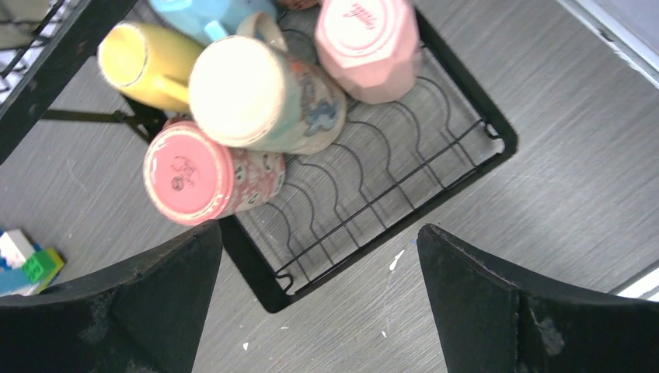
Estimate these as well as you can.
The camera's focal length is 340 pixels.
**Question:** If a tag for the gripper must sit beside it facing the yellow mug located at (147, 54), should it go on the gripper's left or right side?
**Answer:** left

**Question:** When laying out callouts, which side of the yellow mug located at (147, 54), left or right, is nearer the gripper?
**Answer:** right

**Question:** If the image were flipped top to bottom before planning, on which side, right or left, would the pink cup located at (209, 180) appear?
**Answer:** left

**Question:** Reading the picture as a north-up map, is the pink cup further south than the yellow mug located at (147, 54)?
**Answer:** yes

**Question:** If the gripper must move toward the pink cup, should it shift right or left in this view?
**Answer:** left

